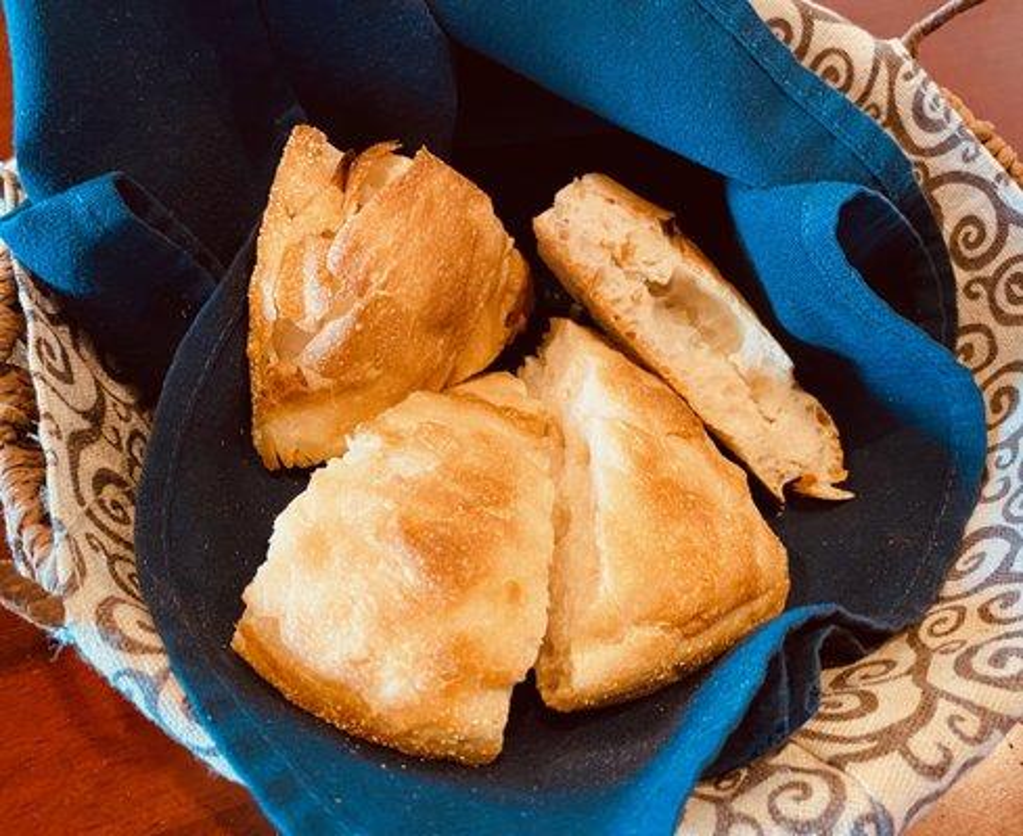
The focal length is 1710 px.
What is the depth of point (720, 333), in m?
0.51
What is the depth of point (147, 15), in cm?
47.9
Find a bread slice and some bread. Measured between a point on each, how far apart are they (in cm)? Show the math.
Bread slice: at (413, 575), depth ≈ 42.8 cm
Bread: at (641, 533), depth ≈ 44.7 cm
Gap across the image ≈ 5.9 cm
Depth gap = 44.7 − 42.8 = 1.9 cm
Distance = √(gap across the image² + depth gap²) = √(5.9² + 1.9²) = 6.2 cm
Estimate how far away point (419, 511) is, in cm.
43.6
